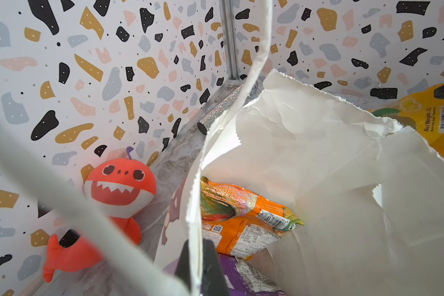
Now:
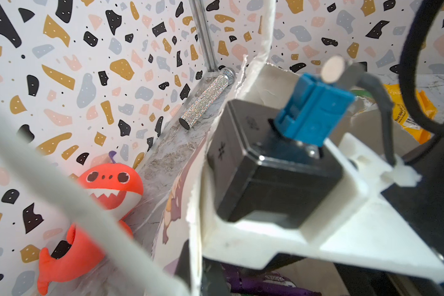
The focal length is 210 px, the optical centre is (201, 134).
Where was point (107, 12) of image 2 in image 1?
[141, 10]
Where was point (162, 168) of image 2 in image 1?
[176, 170]
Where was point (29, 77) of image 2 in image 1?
[61, 65]
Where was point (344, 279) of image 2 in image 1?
moved
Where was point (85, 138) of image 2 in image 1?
[105, 131]
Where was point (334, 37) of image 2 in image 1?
[365, 59]
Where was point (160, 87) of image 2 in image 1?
[182, 88]
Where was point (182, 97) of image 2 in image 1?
[202, 101]
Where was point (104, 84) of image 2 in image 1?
[130, 79]
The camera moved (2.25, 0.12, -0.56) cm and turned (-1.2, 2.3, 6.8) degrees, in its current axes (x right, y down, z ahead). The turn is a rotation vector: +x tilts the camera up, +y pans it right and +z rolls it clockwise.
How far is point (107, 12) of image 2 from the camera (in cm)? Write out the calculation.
Same point in image 1: (141, 10)
Lens distortion: small, but non-square pixels can throw off triangulation
Depth: about 42.8 cm
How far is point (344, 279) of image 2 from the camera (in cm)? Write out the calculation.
Same point in image 1: it moved, so can't triangulate
Depth: about 8.7 cm
